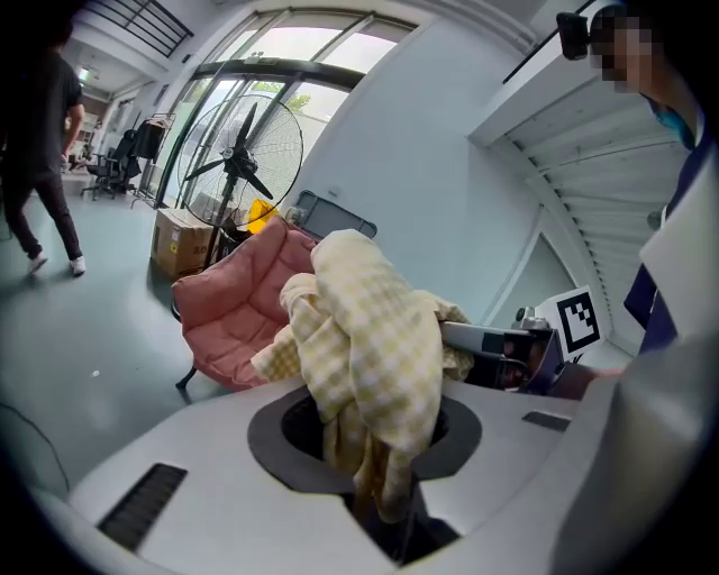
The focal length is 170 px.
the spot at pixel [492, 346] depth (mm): 137
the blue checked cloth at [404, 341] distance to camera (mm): not in view
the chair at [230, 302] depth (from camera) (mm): 648
